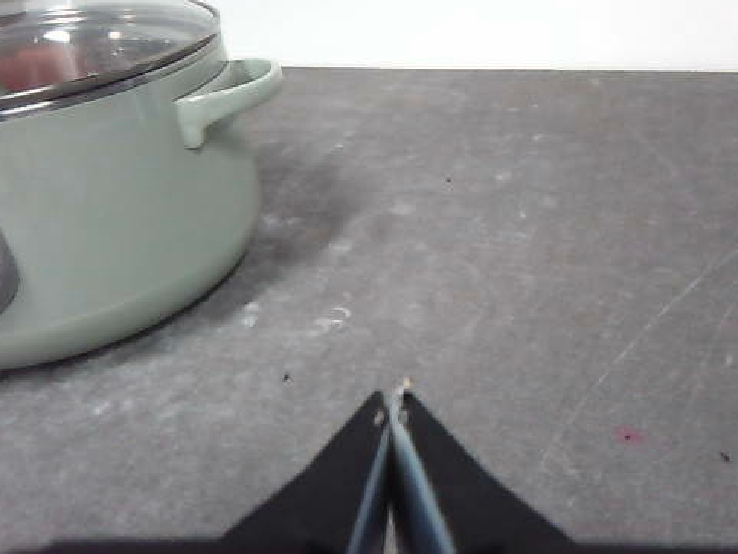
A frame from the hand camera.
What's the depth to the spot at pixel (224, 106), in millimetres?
331
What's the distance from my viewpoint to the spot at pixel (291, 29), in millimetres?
796
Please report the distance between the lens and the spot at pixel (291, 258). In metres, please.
0.435
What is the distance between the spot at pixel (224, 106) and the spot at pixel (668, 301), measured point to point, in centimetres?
24.8
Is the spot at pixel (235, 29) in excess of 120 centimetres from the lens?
nope
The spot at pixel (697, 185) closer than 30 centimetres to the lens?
nope
